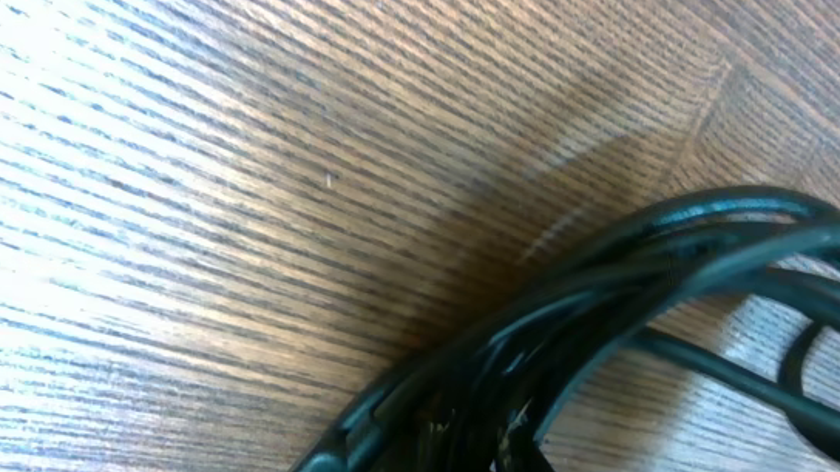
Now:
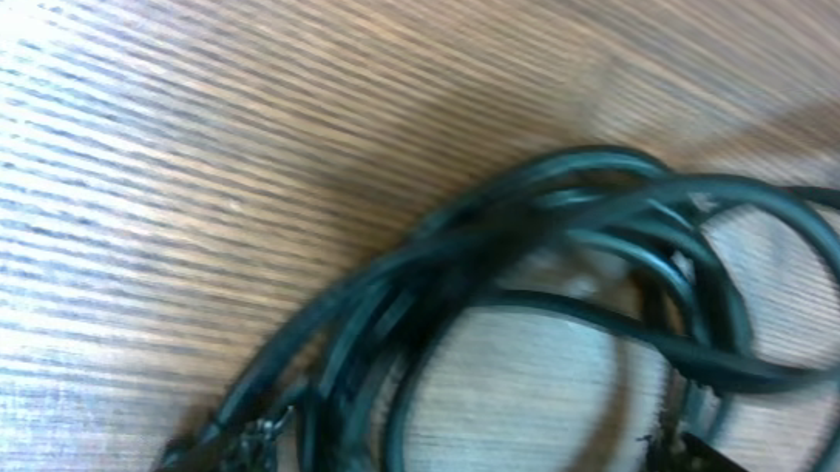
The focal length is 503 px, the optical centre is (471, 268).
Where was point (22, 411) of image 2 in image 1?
[72, 381]
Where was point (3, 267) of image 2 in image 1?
[74, 221]
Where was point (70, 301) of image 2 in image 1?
[138, 266]
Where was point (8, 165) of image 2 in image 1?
[96, 107]
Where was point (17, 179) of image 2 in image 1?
[104, 124]
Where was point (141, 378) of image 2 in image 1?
[201, 359]
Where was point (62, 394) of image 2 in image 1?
[116, 367]
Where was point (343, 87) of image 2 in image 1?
[463, 63]
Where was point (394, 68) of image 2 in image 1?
[519, 50]
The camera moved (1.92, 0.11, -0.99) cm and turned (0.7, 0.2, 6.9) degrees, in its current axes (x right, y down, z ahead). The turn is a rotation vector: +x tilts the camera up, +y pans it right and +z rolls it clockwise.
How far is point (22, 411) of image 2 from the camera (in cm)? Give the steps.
In image 1: (72, 381)
Lens distortion: small
Corrected for the turn = (72, 381) rotated by (-0.7, -0.2, -6.9) degrees = (85, 435)
Shift in x = 85 - 22 = 63 px
Pixels from centre = 85 - 471 = -386 px
Depth = (focal length * move right - pixels from centre * move ahead) / shift = (503 * 1.92 - (-386) * (-0.99)) / 63 = (965.76 - 382.14) / 63 = 583.62 / 63 = 9.3 cm
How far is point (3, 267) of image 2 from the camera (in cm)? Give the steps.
In image 1: (74, 221)
Lens distortion: small
Corrected for the turn = (74, 221) rotated by (-0.7, -0.2, -6.9) degrees = (69, 275)
Shift in x = 69 - 3 = 66 px
Pixels from centre = 69 - 471 = -402 px
Depth = (focal length * move right - pixels from centre * move ahead) / shift = (503 * 1.92 - (-402) * (-0.99)) / 66 = (965.76 - 397.98) / 66 = 567.78 / 66 = 8.6 cm
